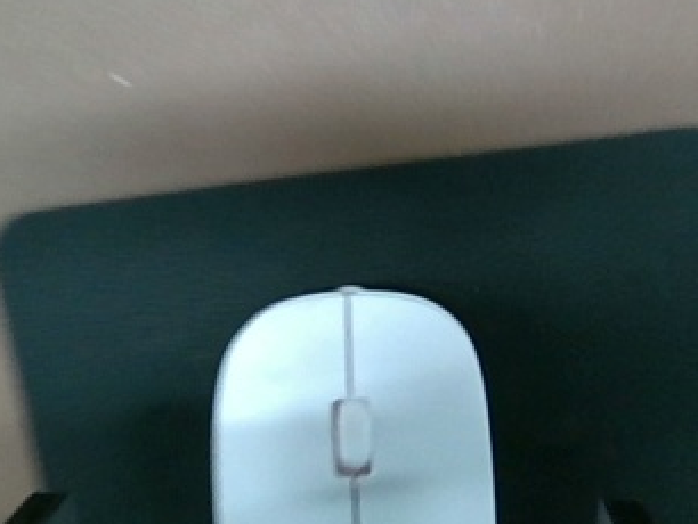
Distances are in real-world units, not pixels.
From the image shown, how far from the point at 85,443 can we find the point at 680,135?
0.486 feet

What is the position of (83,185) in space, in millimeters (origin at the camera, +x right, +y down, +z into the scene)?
(-57, -17, 191)

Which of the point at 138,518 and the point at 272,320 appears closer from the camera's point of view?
the point at 272,320

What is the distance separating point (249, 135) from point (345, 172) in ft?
0.071

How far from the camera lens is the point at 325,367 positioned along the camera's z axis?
187 mm

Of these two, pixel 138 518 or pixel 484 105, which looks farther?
pixel 138 518

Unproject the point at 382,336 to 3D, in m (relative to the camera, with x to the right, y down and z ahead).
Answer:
(0.007, 0.015, 0.188)

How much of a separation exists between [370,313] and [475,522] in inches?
1.94

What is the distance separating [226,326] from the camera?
0.649 ft

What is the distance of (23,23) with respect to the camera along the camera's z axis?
182mm

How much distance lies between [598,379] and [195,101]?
0.353 feet

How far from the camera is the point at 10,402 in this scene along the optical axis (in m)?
0.205

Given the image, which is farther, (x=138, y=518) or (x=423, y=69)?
(x=138, y=518)

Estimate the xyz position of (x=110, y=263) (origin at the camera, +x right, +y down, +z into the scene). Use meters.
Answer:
(-0.051, 0.000, 0.195)

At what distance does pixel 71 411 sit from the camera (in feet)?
0.669

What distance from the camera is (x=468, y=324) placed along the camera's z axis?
0.644ft

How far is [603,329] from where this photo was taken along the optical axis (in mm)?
195

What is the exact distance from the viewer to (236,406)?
189mm

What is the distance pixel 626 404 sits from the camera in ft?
0.656

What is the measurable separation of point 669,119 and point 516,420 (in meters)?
0.075
